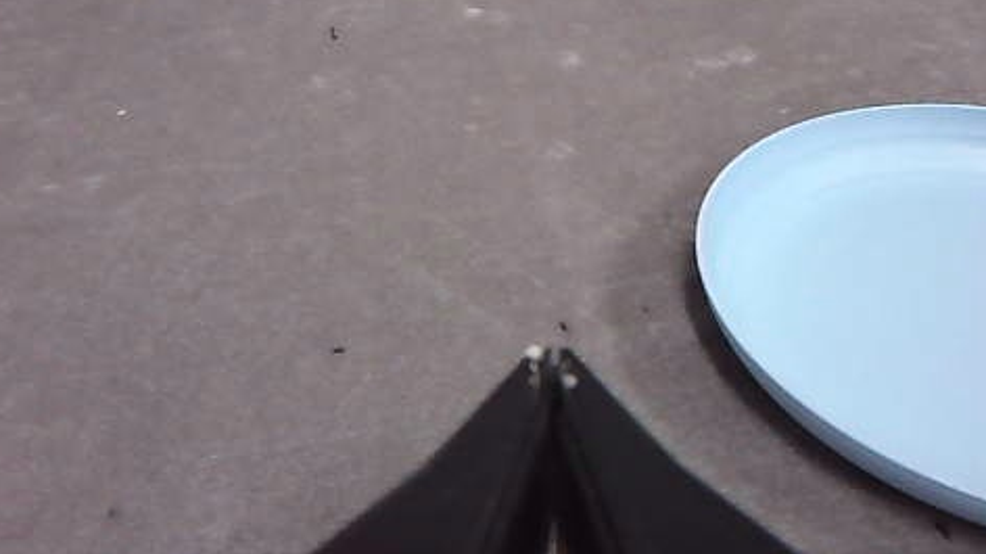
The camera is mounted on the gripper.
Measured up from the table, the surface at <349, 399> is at 0 millimetres.
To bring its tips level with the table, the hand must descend 117 millimetres.
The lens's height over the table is 215 millimetres.
